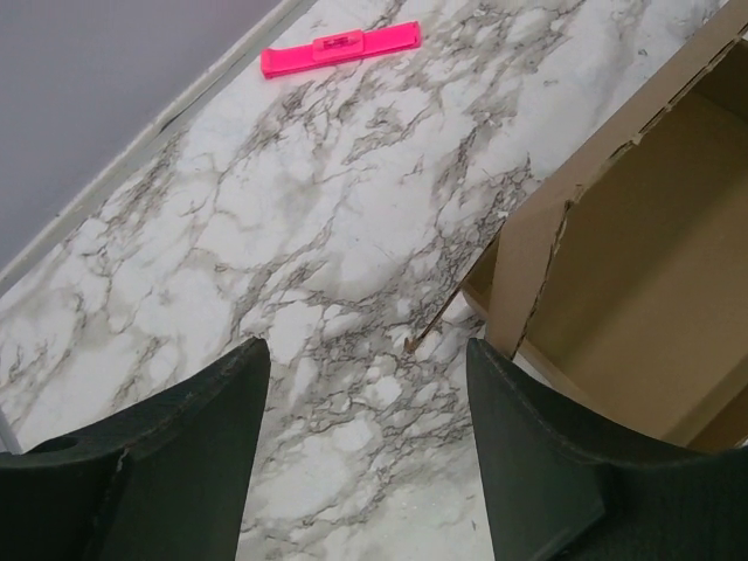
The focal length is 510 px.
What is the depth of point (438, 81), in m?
0.464
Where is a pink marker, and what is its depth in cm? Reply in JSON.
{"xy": [340, 49], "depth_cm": 48.4}
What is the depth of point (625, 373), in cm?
36.8
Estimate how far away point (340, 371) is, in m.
0.416
